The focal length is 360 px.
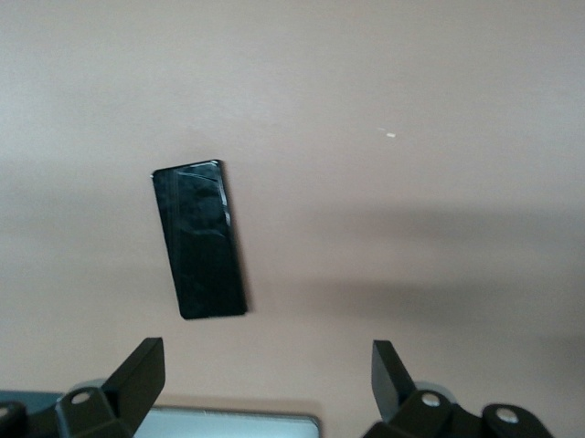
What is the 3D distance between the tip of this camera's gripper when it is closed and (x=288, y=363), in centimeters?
22.8

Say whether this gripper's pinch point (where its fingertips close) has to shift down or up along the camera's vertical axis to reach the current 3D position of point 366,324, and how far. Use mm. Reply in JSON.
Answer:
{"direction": "down", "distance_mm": 44}

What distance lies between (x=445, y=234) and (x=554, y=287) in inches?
4.35

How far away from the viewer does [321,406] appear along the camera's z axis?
1.236 feet

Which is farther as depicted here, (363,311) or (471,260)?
(363,311)

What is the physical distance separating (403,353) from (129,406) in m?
0.296

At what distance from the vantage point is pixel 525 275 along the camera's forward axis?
324 mm

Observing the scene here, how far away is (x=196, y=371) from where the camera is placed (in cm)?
39.0

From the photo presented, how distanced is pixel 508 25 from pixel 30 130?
1.523ft

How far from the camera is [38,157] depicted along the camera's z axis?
370 millimetres

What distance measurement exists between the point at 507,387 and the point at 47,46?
22.34 inches

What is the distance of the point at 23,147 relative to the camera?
0.371 meters

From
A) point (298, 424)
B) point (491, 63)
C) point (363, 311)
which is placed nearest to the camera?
point (491, 63)

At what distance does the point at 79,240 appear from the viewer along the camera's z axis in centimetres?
38.1

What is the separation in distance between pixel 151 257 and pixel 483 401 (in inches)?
14.58

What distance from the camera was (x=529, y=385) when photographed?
342mm

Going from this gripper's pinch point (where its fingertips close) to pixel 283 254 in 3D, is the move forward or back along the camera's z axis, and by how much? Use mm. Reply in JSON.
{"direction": "forward", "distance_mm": 188}

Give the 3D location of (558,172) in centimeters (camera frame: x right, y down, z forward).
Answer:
(22.9, -4.1, 30.4)

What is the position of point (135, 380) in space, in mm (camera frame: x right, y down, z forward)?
(-55, 56, 122)

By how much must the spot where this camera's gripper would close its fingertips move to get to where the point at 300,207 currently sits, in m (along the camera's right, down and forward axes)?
(0.016, -0.072, 0.177)

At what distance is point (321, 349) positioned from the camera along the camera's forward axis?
36.5 centimetres

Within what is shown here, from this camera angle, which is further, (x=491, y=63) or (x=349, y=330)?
(x=349, y=330)

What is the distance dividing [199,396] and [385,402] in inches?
12.99

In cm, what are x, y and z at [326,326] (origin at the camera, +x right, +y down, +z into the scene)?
(3.3, 10.8, 35.9)

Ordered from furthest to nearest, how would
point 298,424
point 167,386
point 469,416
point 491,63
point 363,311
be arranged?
point 167,386 > point 298,424 > point 363,311 > point 491,63 > point 469,416

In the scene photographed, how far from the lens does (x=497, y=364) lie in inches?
13.47
